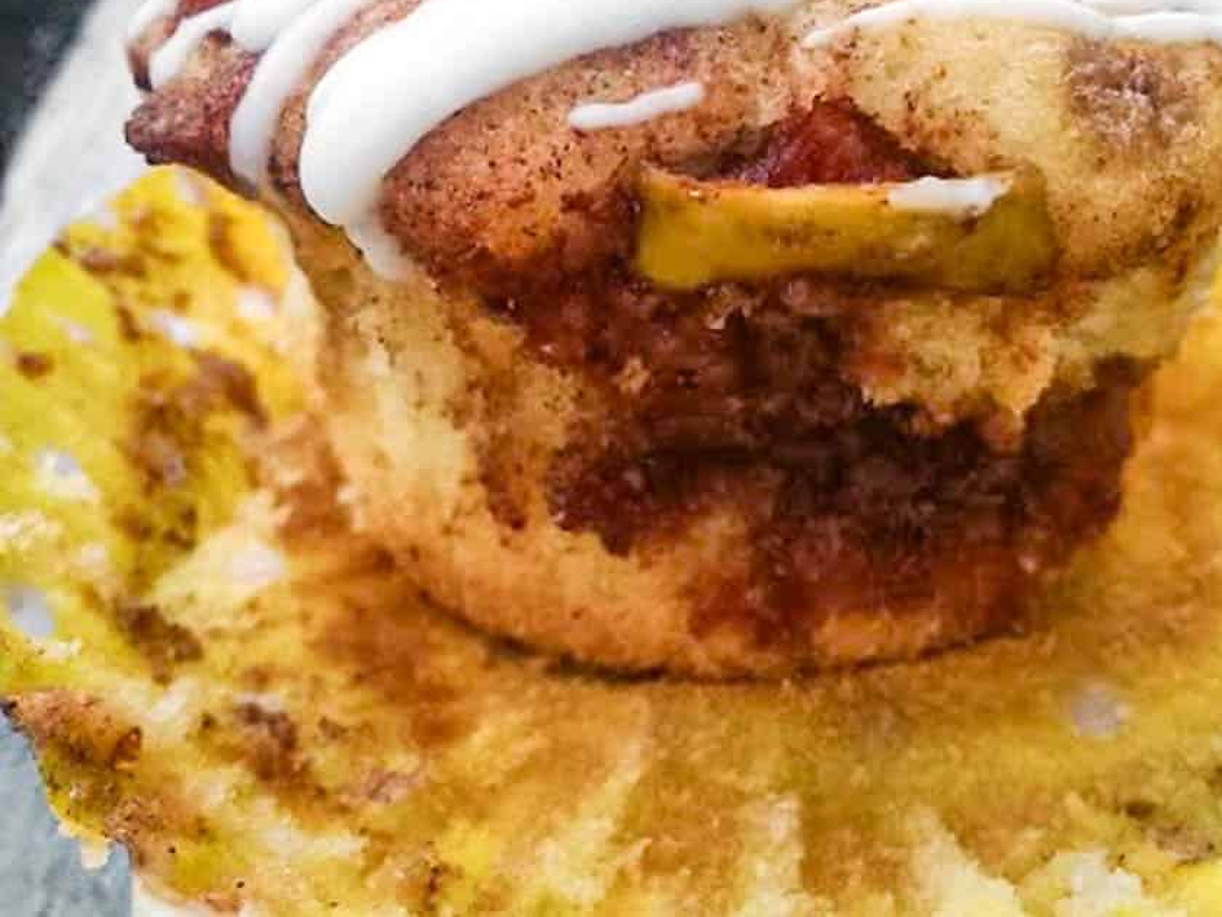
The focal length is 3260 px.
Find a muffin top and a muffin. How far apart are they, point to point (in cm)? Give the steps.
Muffin top: at (710, 9), depth ≈ 22.9 cm
Muffin: at (726, 179), depth ≈ 22.6 cm
Offset in the image plane ≈ 1.2 cm
Depth offset = 22.9 - 22.6 = 0.3 cm
Straight-line distance = √(offset in the image plane² + depth offset²) = √(1.2² + 0.3²) = 1.2 cm
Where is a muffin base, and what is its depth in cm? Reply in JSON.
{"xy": [728, 520], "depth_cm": 24.0}
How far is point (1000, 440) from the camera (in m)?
0.239
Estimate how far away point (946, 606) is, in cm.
24.2
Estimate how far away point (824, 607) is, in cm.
24.0
